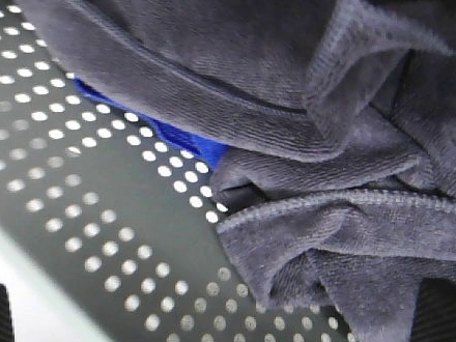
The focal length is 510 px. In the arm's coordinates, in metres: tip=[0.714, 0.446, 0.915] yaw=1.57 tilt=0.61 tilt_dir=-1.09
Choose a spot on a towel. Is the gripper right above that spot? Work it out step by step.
Towel: at (371, 114)
Spot straight below the gripper: (344, 147)
Gap right in the image: about 0.001 m
Gap up in the image: about 0.001 m
Image right, in the arm's axes = (cos(yaw), sin(yaw)) = (cos(1.57), sin(1.57)) = (0.001, 1.000)
Image up, in the arm's axes = (-sin(yaw), cos(yaw)) = (-1.000, 0.001)
Move = gap right * image right + gap up * image up = 0.001 * (0.001, 1.000) + 0.001 * (-1.000, 0.001) = (-0.001, 0.001) m
Target = tip + move = (0.714, 0.446) + (-0.001, 0.001) = (0.713, 0.447) m
Length of the move = sqrt((-0.001)^2 + 0.001^2) = 0.001 m
Lined up (within 0.02 m)? 0.001 < 0.02, so yes
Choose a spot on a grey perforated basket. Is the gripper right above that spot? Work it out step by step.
Grey perforated basket: at (91, 227)
Spot straight below the gripper: (344, 147)
Gap right in the image: about -0.077 m
Gap up in the image: about -0.035 m
Image right, in the arm's axes = (cos(yaw), sin(yaw)) = (cos(1.57), sin(1.57)) = (0.001, 1.000)
Image up, in the arm's axes = (-sin(yaw), cos(yaw)) = (-1.000, 0.001)
Move = gap right * image right + gap up * image up = -0.077 * (0.001, 1.000) + (-0.035) * (-1.000, 0.001) = (0.035, -0.077) m
Target = tip + move = (0.714, 0.446) + (0.035, -0.077) = (0.749, 0.369) m
Length of the move = sqrt(0.035^2 + (-0.077)^2) = 0.085 m
Lined up (within 0.02 m)? 0.085 >= 0.02, so no
